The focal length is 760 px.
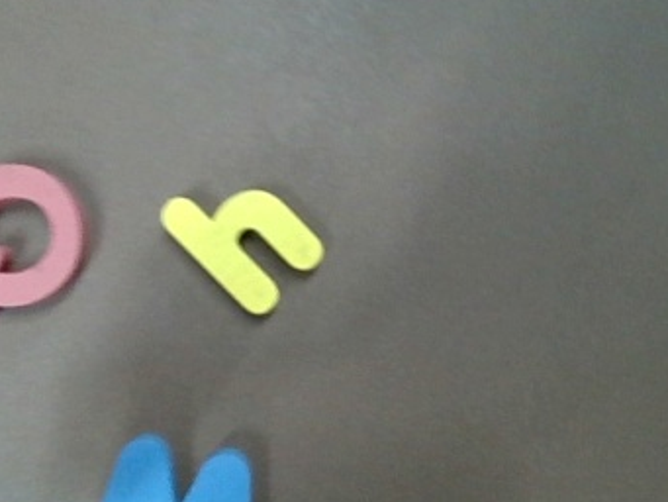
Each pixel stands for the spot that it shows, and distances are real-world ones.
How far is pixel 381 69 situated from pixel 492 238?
0.159 ft

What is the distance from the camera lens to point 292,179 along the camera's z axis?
18.2 cm

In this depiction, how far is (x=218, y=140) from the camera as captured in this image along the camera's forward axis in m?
0.181

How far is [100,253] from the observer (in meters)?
0.177

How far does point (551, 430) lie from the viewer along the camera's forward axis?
0.184 m

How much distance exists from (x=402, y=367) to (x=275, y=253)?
4.1 centimetres

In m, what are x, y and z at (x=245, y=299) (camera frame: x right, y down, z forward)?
(-0.020, 0.011, 0.173)

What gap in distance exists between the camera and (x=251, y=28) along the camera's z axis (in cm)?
18.2

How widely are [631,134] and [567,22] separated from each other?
3.1 cm

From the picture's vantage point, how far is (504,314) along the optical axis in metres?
0.184

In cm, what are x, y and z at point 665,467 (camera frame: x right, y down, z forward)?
(8.0, 5.2, 18.6)

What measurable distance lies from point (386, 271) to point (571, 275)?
0.146 ft

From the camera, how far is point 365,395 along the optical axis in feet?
0.595

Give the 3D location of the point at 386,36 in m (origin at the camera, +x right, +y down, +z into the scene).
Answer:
(0.012, -0.051, 0.185)

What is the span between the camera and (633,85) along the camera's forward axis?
0.620 feet

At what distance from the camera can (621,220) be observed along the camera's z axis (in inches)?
7.38

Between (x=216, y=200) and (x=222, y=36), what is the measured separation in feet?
0.129

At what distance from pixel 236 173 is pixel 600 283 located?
0.300 ft
